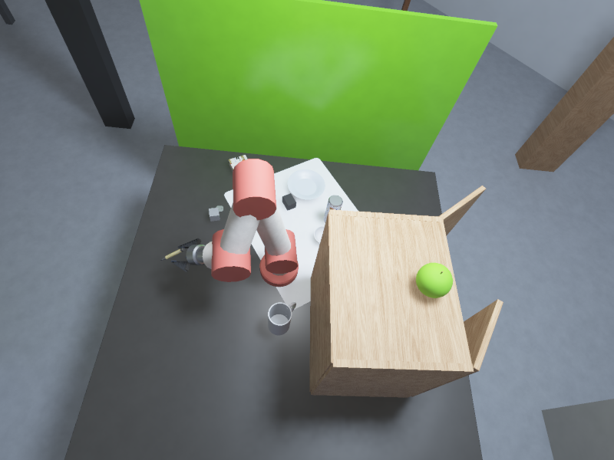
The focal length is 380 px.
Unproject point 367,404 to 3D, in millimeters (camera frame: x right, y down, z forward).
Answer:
(182, 527, 1147)

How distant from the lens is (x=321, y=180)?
1541mm

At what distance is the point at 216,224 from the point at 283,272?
35.5cm

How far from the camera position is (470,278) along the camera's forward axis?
7.063 feet

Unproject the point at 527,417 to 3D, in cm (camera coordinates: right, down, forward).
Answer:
(104.7, 89.0, 180.3)

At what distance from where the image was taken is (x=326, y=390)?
1063 millimetres

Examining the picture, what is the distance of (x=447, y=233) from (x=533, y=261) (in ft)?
4.402

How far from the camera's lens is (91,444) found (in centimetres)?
102.7

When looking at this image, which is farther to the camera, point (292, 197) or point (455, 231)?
point (455, 231)

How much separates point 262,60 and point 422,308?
106.1cm

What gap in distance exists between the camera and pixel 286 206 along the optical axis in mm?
1459

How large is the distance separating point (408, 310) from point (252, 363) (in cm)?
55.7

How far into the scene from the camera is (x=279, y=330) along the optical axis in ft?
3.850

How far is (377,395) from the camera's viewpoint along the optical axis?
44.50 inches

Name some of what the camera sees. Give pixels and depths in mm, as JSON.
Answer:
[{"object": "mug", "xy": [280, 317], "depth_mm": 1252}, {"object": "block", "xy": [288, 202], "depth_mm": 1450}]

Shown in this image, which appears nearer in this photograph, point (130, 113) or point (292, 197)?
point (292, 197)

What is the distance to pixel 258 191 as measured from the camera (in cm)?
86.4

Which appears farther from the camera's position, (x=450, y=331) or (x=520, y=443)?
(x=520, y=443)
